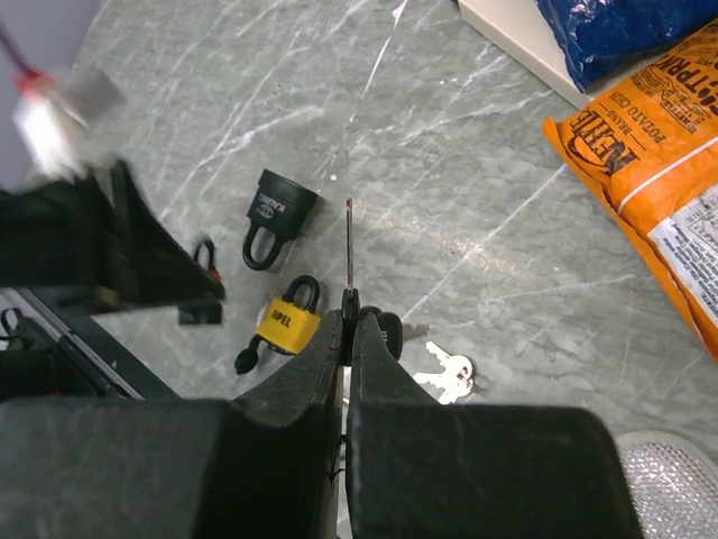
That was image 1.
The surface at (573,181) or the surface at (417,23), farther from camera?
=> surface at (417,23)
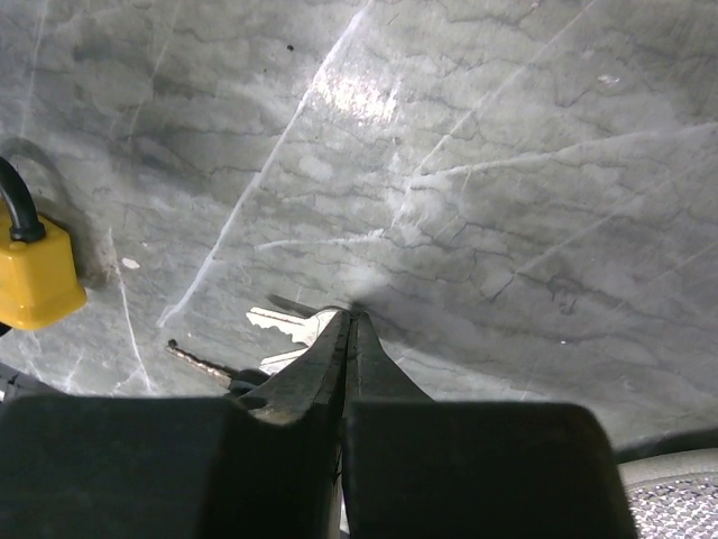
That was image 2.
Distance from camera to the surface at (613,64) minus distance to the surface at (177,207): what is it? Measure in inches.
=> -2.4
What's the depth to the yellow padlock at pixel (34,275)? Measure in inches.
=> 6.3
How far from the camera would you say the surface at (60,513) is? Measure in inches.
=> 1.2
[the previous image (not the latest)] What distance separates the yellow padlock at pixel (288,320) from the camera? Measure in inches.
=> 14.1
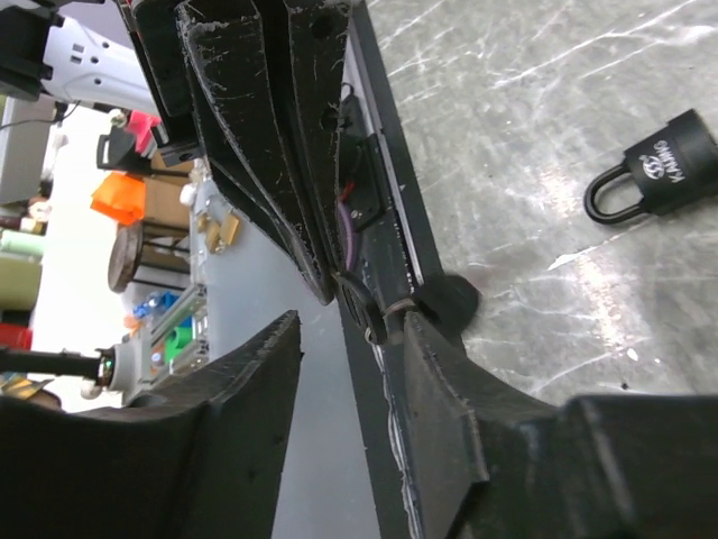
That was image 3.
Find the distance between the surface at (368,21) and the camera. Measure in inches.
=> 24.6
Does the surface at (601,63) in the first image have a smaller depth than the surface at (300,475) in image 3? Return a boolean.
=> True
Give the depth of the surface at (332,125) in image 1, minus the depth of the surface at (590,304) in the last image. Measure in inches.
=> 2.8
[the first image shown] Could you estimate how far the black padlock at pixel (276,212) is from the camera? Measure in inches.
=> 15.1
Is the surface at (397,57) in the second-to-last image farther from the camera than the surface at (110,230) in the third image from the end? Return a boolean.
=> False
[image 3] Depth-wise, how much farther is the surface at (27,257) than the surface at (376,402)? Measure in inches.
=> 62.8
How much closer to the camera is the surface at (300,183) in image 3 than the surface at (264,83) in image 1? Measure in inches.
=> 11.4
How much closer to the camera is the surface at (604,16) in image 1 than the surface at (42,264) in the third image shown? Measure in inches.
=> 71.8
